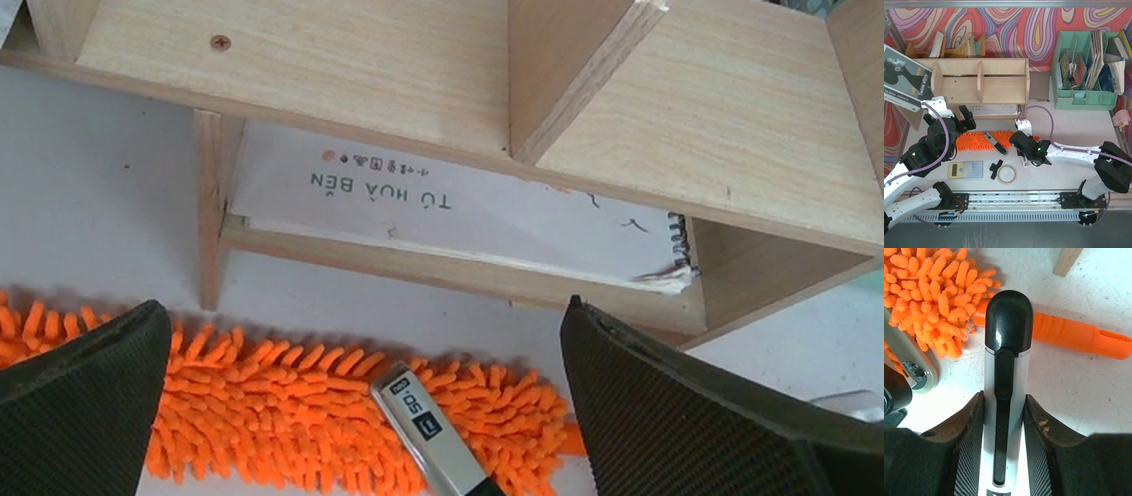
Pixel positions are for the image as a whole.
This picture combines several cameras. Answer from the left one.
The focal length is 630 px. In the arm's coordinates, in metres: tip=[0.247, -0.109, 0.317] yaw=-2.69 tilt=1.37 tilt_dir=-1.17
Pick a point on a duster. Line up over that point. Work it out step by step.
Duster: pixel (276, 408)
Going straight down, the gripper lands at: (262, 475)
Offset right in the picture ≈ 0.005 m
Offset up in the picture ≈ 0.041 m
Picture right, in the arm's axes = (cos(yaw), sin(yaw)) = (cos(-2.69), sin(-2.69)) = (-0.900, -0.436)
Picture up, in the arm's axes = (-sin(yaw), cos(yaw)) = (0.436, -0.900)
Move = offset right × picture right + offset up × picture up = 0.005 × (-0.900, -0.436) + 0.041 × (0.436, -0.900) = (0.013, -0.039) m
New position = tip + move = (0.247, -0.109) + (0.013, -0.039) = (0.260, -0.148) m
Length of the move = √(0.013² + (-0.039)²) = 0.041 m
Lined up to begin with (within 0.02 m)? 0.041 ≥ 0.02, so no
